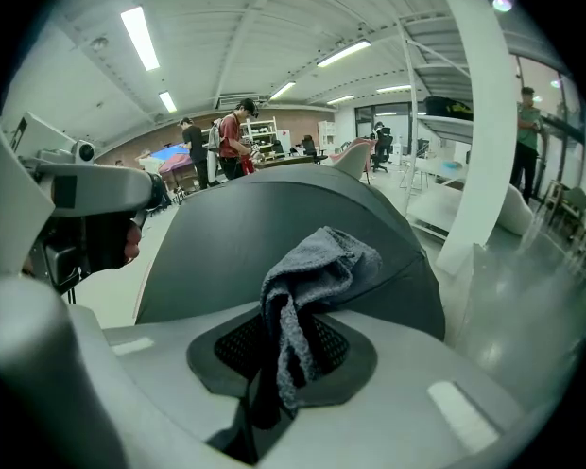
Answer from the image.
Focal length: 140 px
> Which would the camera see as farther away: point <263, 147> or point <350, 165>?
That's point <263, 147>.
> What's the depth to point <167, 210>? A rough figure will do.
It's roughly 3.1 metres from the lens.
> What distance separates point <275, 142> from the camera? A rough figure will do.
4.5 metres or so.
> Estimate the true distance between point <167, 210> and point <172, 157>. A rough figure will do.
Around 1.9 metres, point to point.
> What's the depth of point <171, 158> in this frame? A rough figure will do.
Depth: 3.4 metres.
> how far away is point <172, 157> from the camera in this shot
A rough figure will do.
3.4 metres, roughly.
